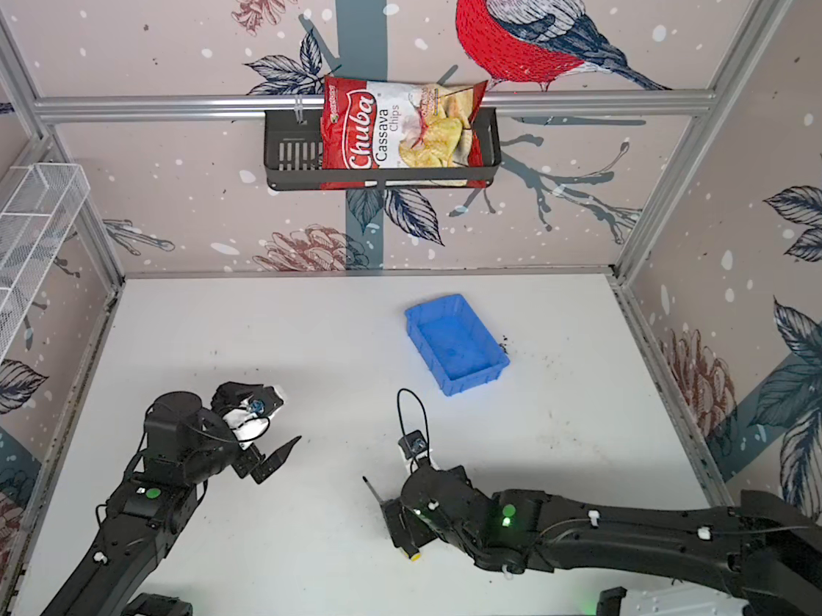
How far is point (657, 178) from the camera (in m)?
1.078
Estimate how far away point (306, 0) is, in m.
0.845
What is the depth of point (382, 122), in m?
0.886
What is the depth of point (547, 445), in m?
0.960
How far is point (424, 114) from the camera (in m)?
0.874
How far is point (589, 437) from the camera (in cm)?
97.5
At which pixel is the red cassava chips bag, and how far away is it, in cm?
(365, 123), 89.2 cm
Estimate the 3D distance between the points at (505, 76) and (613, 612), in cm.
83.9
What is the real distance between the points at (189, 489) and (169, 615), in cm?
16.5
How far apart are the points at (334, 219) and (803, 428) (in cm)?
88.4
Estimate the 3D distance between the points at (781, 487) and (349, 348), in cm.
74.6
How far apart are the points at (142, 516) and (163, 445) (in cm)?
7.9
